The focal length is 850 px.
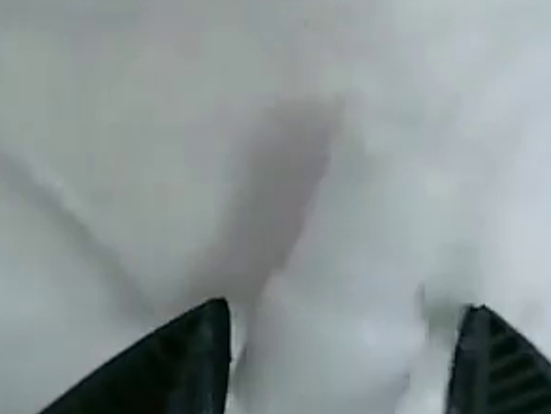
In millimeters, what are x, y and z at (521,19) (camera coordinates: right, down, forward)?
(37, -28, 129)

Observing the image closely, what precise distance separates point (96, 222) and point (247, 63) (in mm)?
37

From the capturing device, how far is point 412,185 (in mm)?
137

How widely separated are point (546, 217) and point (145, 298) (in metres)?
0.069

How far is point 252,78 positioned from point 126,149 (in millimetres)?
23

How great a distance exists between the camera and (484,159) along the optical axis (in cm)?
13.6

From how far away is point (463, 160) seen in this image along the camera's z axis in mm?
136

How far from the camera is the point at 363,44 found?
0.131m

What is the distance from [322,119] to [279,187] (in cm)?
1.3

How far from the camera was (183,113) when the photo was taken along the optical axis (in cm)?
13.5

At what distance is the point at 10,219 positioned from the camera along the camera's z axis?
0.463 ft

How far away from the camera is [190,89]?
13.4cm

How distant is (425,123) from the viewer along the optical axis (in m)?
0.135

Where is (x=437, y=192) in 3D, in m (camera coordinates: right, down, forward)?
(0.026, -0.002, 0.138)

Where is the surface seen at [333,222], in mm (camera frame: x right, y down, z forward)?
(9, 3, 137)

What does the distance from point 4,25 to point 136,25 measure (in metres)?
0.020

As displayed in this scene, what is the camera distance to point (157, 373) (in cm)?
11.8
